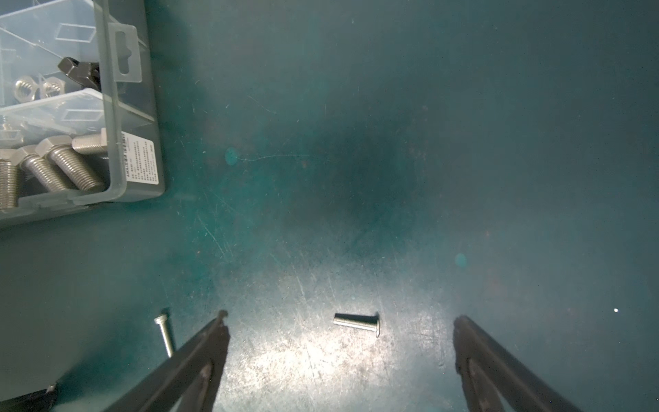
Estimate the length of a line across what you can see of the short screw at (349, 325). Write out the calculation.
True size ≈ 3.6 cm
Edge pixels: (334, 324), (379, 328)
Size in pixels = √((379 − 334)² + (328 − 324)²) = 45 px
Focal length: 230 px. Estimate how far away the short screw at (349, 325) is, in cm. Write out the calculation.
Distance = focal length × true size ÷ size in pixels = 230 × 3.6 ÷ 45 = 18.4 cm
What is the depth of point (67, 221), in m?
0.217
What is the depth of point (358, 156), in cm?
20.0
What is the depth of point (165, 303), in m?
0.205
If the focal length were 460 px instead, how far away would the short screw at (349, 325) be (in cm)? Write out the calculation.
Distance = focal length × true size ÷ size in pixels = 460 × 3.6 ÷ 45 = 36.8 cm
